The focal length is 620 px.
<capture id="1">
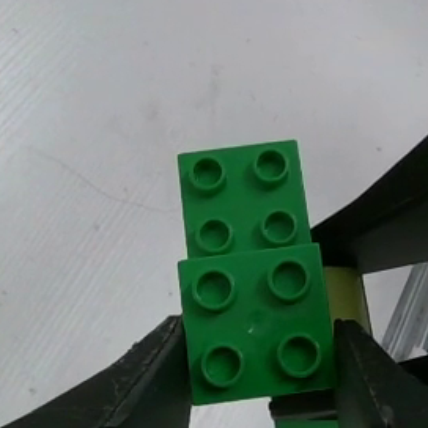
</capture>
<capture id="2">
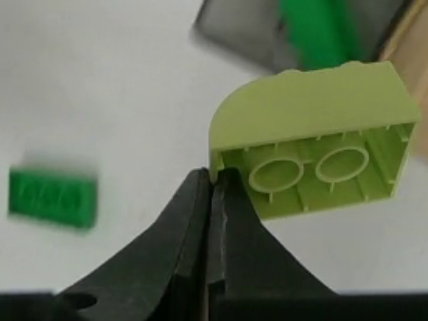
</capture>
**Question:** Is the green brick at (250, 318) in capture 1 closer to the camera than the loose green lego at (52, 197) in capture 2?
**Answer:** Yes.

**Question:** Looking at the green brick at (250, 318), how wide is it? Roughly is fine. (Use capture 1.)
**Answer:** About 3 cm.

